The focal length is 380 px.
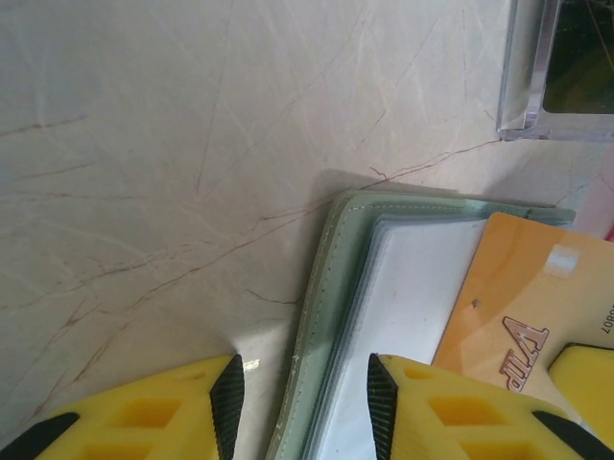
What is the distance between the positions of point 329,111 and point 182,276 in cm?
4.5

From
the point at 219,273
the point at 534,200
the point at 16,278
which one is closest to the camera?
the point at 16,278

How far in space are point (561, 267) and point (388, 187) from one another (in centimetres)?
7.1

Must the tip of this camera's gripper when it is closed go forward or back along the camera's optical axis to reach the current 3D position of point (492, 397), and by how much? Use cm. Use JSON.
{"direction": "back", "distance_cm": 2.6}

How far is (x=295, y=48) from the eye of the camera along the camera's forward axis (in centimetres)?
7.0

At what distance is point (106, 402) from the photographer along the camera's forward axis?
0.065 m

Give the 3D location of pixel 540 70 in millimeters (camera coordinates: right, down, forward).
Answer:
(70, -47, 109)

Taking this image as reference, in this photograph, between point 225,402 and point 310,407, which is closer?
point 225,402

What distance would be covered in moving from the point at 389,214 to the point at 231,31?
0.058 m

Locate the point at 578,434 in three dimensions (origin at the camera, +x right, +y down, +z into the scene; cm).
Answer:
(4.1, 3.1, 5.6)

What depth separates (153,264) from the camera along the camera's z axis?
7.0 centimetres

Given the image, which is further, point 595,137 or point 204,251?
point 595,137

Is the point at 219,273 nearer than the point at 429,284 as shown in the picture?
Yes

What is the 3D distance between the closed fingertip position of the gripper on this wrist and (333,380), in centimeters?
1.4

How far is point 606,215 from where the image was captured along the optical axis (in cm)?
23.3

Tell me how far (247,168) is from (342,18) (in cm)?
3.5

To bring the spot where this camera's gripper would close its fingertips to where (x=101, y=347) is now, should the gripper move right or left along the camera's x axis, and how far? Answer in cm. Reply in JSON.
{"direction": "left", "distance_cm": 3.8}

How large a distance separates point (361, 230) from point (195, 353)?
0.048m

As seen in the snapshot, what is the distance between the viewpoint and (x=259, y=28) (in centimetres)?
6.4

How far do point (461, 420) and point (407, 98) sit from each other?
0.235 feet

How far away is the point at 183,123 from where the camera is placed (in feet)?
0.207

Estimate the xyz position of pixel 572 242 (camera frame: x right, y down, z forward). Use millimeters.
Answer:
(88, 4, 121)

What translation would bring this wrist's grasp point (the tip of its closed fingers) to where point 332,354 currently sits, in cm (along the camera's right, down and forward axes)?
(0.7, -0.2, 0.8)

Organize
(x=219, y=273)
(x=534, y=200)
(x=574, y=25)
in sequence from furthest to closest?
(x=534, y=200) > (x=574, y=25) > (x=219, y=273)

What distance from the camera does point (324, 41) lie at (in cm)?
7.3

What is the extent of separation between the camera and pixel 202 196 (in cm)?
7.0

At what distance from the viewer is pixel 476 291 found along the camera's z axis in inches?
5.35
